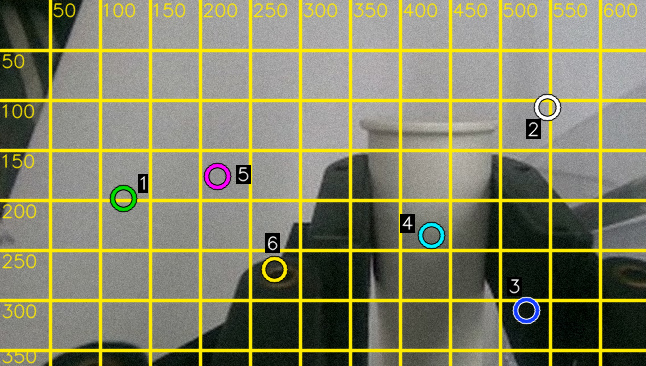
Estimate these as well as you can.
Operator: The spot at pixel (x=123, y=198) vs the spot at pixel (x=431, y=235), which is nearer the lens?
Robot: spot at pixel (x=431, y=235)
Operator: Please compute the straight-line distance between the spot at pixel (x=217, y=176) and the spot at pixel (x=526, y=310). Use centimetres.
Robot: 14.3
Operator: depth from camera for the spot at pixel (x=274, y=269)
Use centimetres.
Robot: 7.2
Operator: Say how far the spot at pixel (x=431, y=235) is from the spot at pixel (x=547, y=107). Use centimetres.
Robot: 16.7
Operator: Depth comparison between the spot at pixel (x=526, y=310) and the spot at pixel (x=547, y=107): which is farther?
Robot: spot at pixel (x=547, y=107)
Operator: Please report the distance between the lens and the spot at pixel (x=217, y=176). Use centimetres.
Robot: 19.5
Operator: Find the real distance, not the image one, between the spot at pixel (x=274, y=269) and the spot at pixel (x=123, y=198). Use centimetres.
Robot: 13.4
